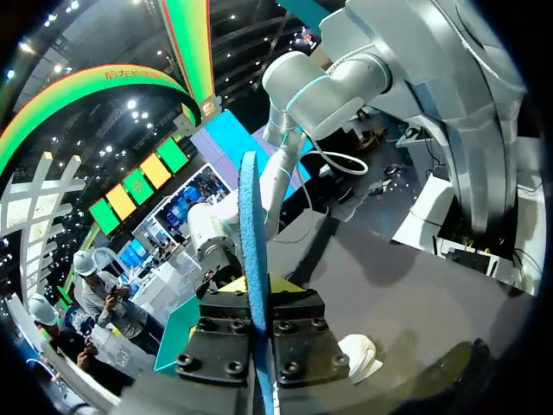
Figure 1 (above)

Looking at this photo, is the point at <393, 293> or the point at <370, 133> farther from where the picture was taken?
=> point at <370, 133>
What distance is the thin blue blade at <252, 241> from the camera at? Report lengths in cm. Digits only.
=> 7
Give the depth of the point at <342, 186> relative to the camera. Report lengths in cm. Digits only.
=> 263
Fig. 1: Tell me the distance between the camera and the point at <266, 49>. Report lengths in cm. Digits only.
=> 480
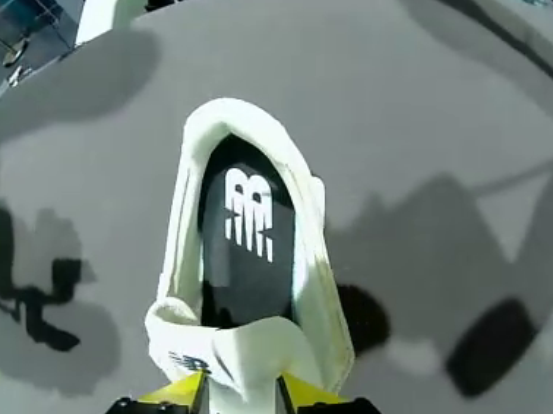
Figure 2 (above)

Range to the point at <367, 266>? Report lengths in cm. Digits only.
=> 22
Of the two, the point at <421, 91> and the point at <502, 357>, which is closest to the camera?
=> point at <502, 357>
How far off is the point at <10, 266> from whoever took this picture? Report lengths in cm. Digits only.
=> 25
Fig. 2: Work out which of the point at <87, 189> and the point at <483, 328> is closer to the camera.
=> point at <483, 328>
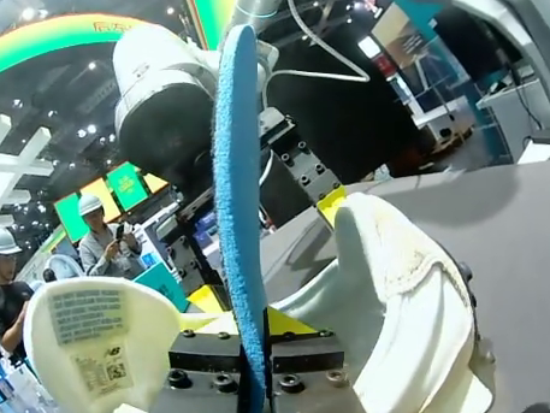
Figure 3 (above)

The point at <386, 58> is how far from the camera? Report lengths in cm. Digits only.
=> 377
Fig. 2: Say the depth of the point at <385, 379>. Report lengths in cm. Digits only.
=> 20
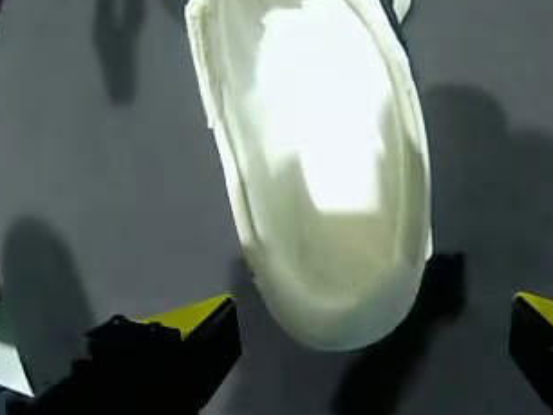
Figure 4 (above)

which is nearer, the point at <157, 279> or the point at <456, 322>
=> point at <456, 322>
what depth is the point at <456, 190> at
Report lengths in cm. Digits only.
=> 20
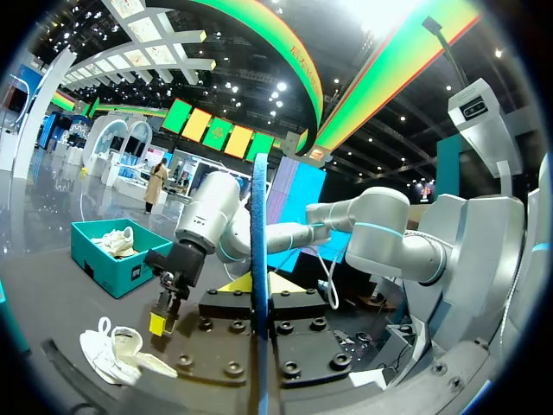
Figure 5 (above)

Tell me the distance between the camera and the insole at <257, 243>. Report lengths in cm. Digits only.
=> 9
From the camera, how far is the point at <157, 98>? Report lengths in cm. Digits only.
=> 554
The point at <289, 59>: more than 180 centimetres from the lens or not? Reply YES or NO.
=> YES
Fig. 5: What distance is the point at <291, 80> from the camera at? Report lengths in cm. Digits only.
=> 391
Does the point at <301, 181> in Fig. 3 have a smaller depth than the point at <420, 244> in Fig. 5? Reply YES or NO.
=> YES
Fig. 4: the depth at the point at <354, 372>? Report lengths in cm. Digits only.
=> 22
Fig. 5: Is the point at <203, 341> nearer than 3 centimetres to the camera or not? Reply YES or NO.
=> NO
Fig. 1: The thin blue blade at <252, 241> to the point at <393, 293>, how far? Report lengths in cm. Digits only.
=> 44
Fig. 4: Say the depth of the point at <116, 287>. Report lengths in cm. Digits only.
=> 27
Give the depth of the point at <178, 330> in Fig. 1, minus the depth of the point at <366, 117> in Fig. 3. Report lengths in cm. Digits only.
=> -173
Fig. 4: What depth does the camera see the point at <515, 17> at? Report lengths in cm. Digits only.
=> 18
